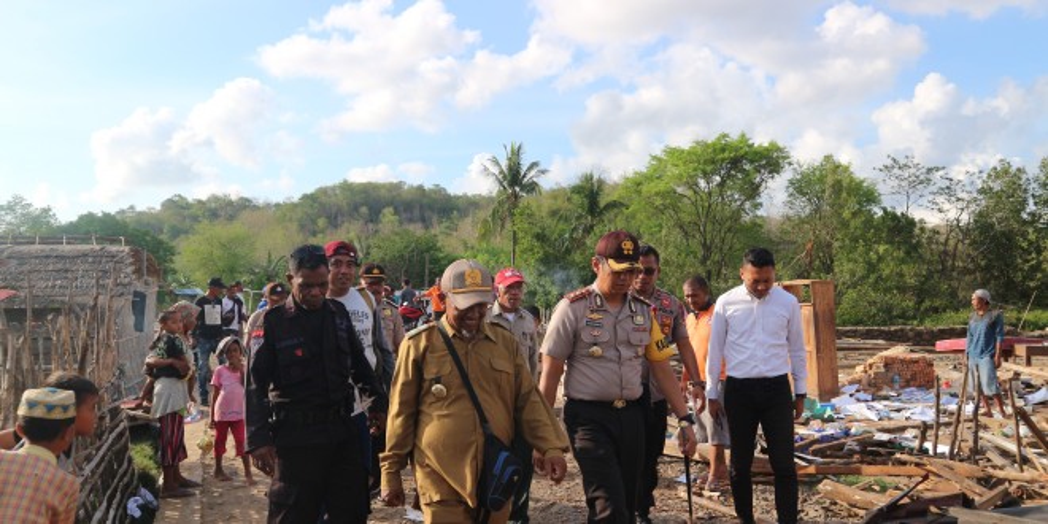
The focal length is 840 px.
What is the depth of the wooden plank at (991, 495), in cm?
567.2
